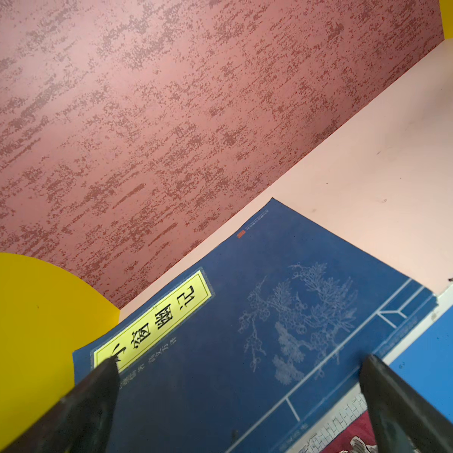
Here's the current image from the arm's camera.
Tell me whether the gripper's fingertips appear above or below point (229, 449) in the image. above
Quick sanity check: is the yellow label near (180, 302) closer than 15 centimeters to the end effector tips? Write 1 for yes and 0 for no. 1
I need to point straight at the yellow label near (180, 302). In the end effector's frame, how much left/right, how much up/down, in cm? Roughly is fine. left by 4 centimeters and down by 3 centimeters
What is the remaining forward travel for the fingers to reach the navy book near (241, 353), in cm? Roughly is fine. 2 centimeters
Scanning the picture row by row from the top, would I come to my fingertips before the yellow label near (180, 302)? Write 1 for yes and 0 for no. 0
